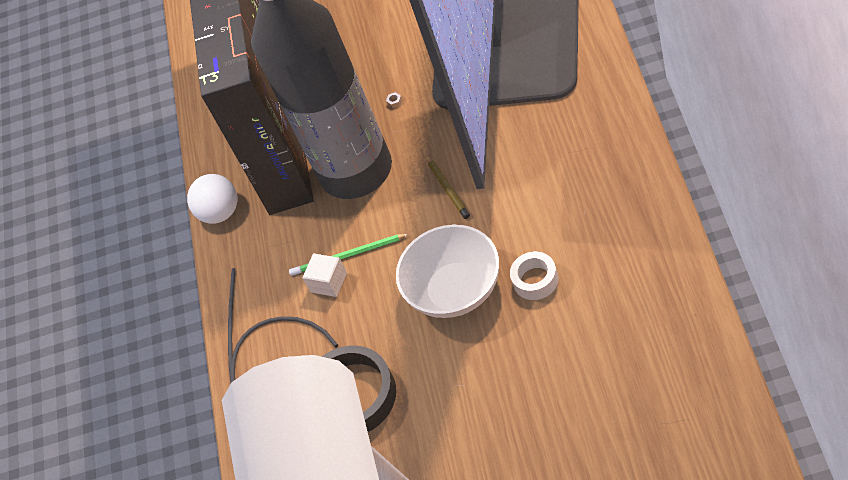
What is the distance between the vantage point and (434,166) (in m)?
1.599

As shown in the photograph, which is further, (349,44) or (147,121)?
(147,121)

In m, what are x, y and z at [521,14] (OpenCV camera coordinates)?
(0.116, -0.269, 1.696)

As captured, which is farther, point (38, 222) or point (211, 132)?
point (38, 222)

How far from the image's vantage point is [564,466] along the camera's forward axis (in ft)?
4.474

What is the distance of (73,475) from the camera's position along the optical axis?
2.447 m

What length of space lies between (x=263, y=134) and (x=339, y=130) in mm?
81

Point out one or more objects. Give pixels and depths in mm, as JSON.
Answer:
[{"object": "block", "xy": [324, 275], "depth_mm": 1521}]

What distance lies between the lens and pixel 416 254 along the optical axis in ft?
4.970

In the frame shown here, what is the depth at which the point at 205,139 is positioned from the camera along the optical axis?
1719 millimetres

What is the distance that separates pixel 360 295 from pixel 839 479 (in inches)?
35.55

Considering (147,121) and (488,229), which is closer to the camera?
(488,229)

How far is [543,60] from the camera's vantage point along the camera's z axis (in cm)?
164.7

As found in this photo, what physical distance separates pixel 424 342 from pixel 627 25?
4.583ft

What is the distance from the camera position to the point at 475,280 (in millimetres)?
1504

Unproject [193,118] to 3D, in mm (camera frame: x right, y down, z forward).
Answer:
(-283, -149, 1744)

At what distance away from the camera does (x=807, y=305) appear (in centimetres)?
187.9

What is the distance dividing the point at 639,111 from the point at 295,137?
0.391 m
